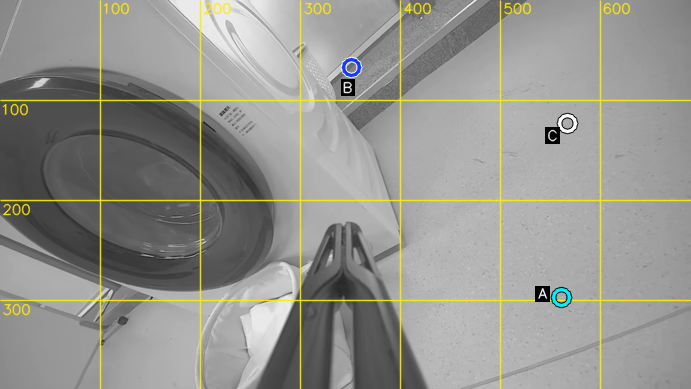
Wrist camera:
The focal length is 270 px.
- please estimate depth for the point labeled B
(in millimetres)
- 1222 mm
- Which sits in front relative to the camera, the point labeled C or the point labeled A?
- the point labeled A
